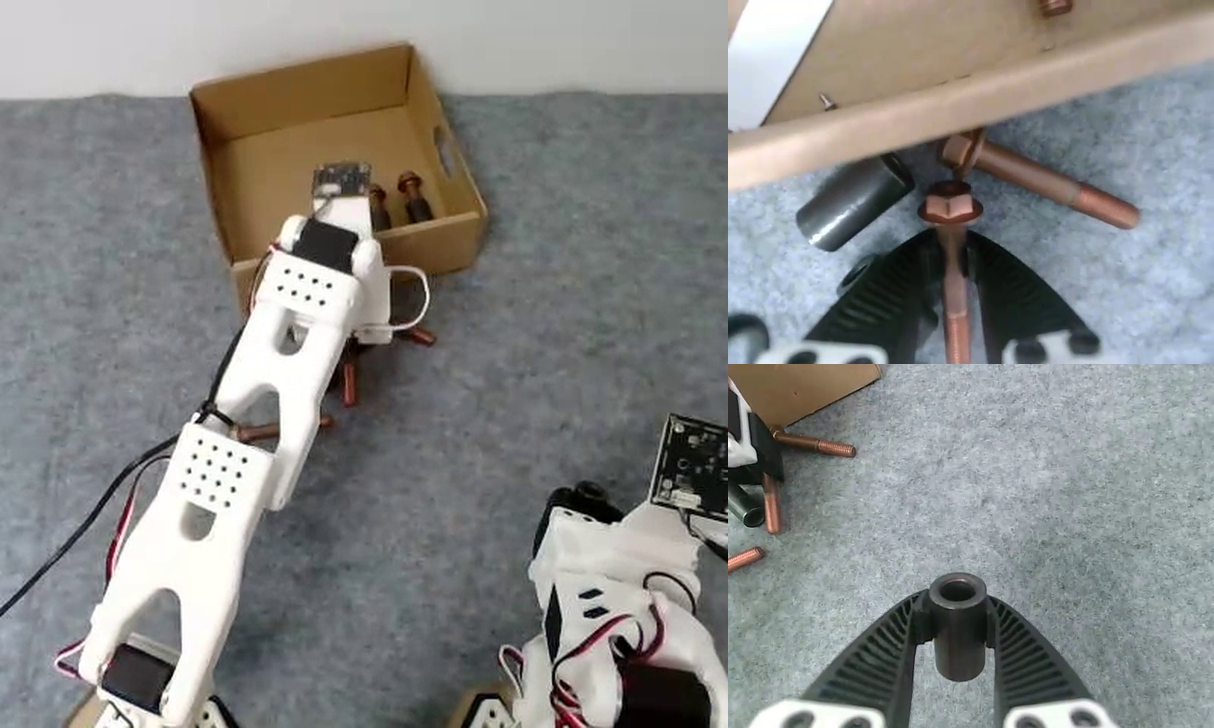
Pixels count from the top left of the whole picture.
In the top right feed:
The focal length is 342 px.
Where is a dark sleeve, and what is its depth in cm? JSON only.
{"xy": [853, 200], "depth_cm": 10.2}
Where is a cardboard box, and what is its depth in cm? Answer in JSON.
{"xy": [957, 106], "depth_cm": 4.5}
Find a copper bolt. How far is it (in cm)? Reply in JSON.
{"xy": [954, 291], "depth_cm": 11.5}
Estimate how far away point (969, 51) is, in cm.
10.5
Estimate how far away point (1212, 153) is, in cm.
12.3
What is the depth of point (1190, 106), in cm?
11.7
